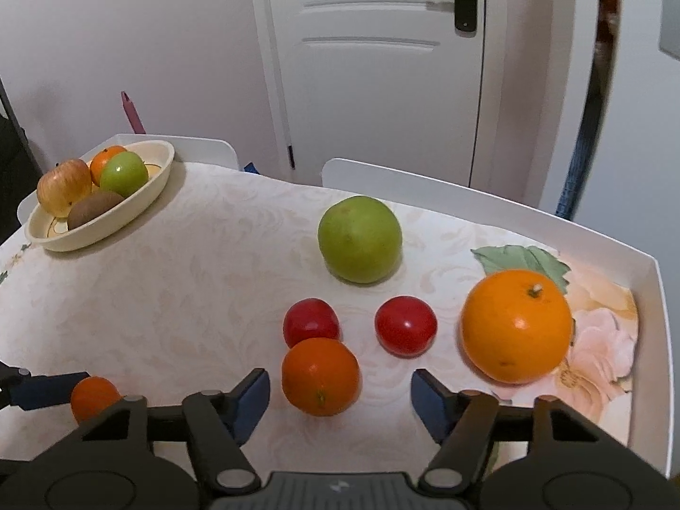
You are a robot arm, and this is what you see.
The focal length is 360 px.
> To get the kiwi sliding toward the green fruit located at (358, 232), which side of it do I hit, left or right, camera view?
Left.
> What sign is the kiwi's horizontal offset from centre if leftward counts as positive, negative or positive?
Positive.
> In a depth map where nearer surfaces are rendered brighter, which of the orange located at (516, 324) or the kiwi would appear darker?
The kiwi.
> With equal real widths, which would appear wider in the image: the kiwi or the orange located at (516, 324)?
The orange.
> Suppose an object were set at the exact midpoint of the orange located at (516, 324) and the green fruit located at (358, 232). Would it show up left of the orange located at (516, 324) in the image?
Yes.
